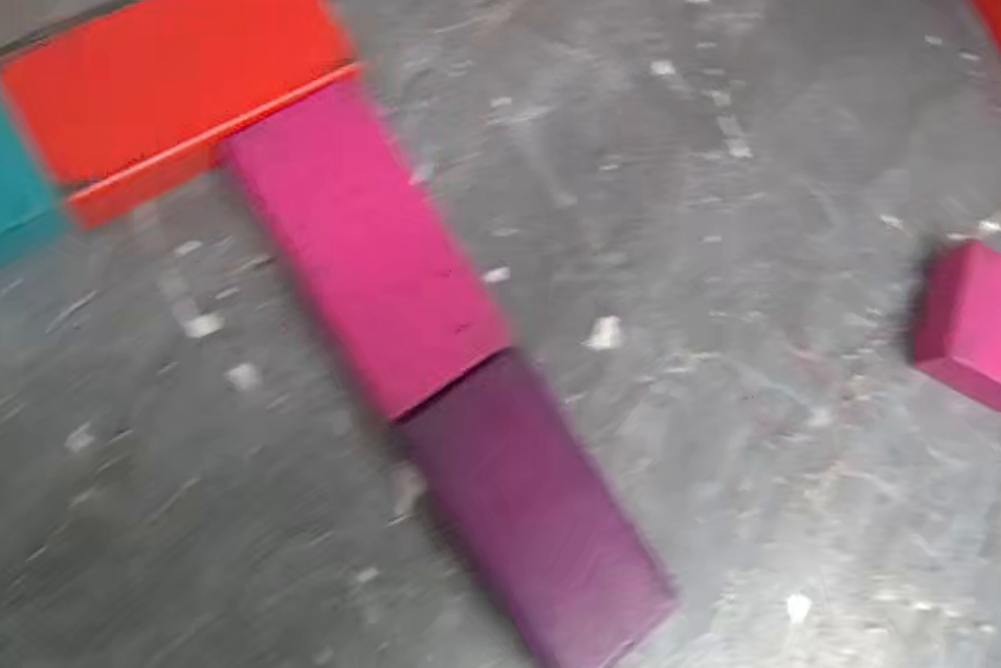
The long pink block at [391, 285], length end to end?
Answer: 2.4 inches
